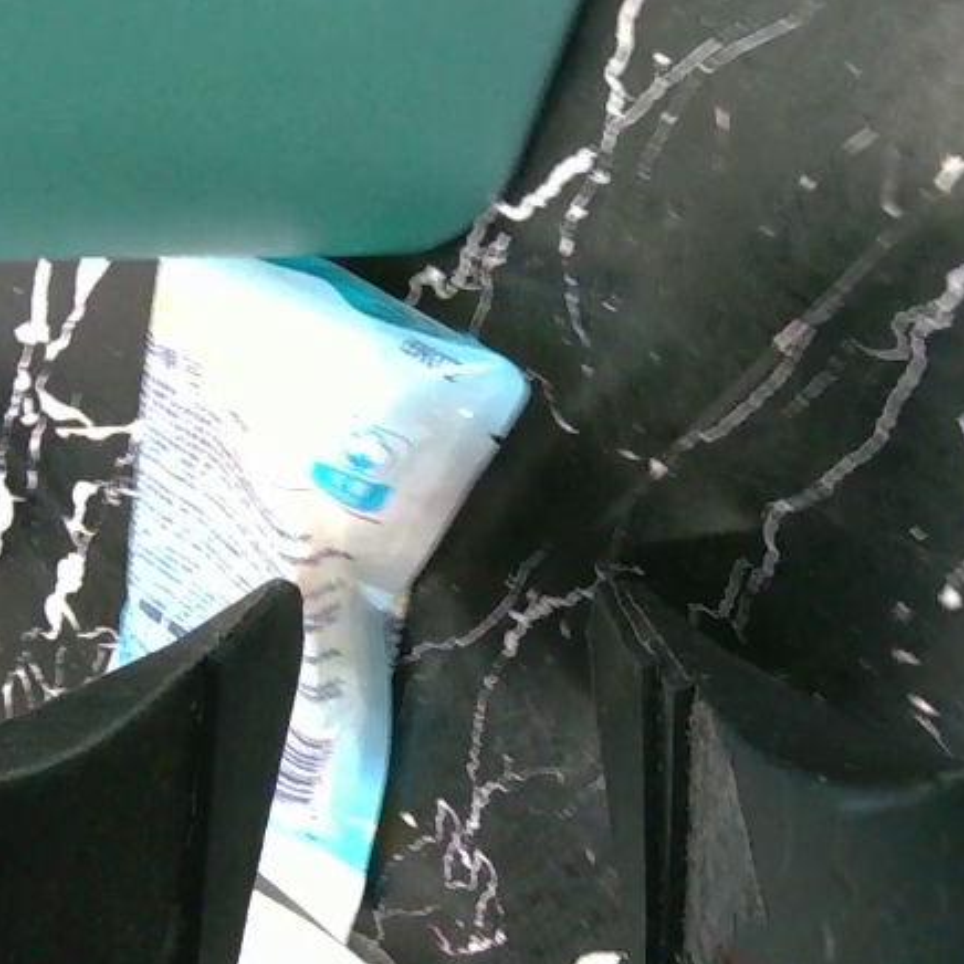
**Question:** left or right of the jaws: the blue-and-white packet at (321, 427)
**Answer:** It's left for the blue-and-white packet at (321, 427).

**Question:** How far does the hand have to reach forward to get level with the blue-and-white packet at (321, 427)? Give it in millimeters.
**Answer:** Around 17 millimeters to go.

